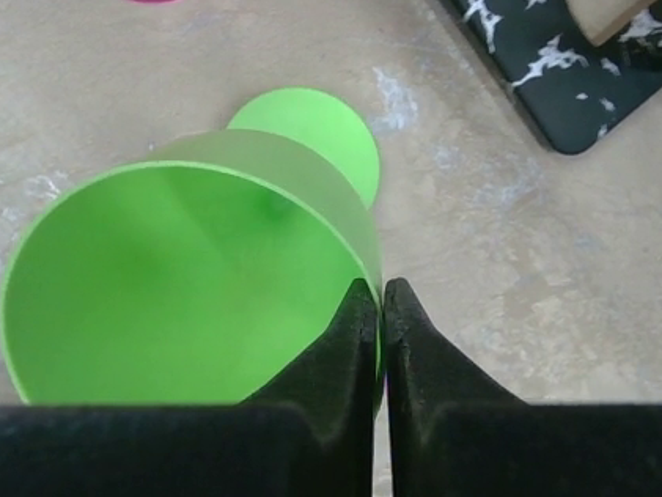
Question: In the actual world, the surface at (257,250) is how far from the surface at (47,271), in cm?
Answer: 6.6

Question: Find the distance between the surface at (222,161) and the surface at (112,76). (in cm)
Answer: 19.2

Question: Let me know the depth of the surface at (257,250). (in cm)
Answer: 19.6

